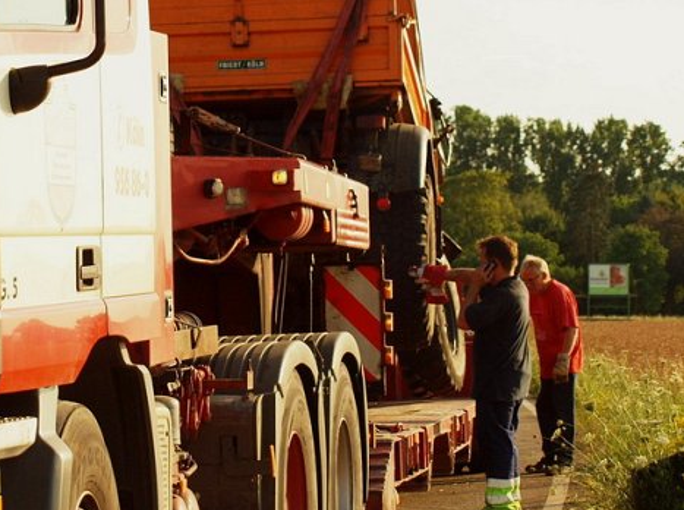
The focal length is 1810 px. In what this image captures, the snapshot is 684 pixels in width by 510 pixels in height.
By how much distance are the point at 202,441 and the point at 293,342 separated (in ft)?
2.97

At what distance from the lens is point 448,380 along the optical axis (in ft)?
46.2

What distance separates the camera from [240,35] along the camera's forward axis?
451 inches

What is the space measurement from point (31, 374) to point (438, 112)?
10.9 m

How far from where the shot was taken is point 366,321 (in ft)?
35.2

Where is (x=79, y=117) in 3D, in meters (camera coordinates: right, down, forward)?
(-0.75, -0.39, 5.11)

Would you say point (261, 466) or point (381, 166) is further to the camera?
point (381, 166)

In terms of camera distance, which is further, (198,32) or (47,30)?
(198,32)

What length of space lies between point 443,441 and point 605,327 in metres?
53.8

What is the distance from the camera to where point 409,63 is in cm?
1220

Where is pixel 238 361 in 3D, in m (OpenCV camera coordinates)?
(-0.43, 0.44, 7.45)

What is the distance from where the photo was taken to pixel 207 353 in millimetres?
7144

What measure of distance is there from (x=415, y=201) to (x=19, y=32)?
7596mm

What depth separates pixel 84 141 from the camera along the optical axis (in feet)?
16.9

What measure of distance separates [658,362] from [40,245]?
19.3 meters

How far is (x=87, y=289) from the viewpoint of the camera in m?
5.12

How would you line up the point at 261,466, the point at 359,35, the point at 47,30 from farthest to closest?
the point at 359,35 > the point at 261,466 > the point at 47,30

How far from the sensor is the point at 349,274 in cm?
1076

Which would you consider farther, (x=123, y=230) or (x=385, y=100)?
(x=385, y=100)

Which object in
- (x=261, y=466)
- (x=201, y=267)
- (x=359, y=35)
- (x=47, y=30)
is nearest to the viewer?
(x=47, y=30)

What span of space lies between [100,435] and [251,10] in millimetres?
6547

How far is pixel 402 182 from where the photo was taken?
11.9 meters

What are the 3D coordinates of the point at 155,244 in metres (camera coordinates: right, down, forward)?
(-0.61, -0.04, 5.95)
